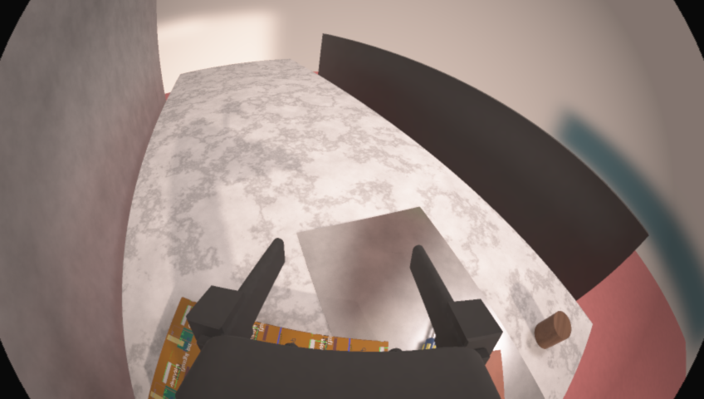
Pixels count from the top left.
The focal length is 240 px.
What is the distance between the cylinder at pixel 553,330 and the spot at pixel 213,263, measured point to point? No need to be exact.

0.50 m

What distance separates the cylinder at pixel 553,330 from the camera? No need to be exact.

0.22 m

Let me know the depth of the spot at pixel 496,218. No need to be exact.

0.44 m

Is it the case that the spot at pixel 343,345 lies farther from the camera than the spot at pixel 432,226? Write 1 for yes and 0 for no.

0

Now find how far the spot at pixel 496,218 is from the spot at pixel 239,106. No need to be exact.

0.77 m

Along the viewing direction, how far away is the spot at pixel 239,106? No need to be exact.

0.64 m

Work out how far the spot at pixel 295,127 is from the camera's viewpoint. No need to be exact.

0.58 m

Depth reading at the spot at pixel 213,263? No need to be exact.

0.28 m

